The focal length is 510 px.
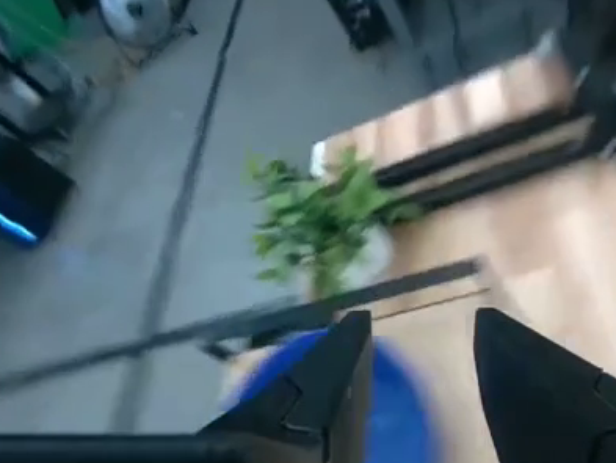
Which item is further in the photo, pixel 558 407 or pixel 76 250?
pixel 76 250

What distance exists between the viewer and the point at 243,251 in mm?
2236

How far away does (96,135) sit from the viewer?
13.271ft

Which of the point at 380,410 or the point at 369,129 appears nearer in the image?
the point at 380,410

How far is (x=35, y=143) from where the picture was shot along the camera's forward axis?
12.824ft

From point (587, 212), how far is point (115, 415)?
6.914 feet

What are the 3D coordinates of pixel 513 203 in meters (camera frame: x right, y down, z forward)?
(0.210, -0.029, 0.497)

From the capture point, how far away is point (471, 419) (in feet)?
0.841

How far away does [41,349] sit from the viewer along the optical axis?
2.750 meters

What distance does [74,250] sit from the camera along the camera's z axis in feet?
10.372

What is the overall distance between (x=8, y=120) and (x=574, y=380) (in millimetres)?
4392

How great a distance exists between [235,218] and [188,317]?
49.8cm

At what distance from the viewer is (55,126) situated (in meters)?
3.971

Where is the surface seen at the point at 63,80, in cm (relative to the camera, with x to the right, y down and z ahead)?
(-180.6, -112.3, 410.8)

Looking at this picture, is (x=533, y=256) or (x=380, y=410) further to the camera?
(x=533, y=256)

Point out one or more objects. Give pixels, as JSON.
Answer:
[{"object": "blue bowl", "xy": [402, 429]}]

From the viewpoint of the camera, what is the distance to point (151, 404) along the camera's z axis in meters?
2.032

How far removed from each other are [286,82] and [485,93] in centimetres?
239.6
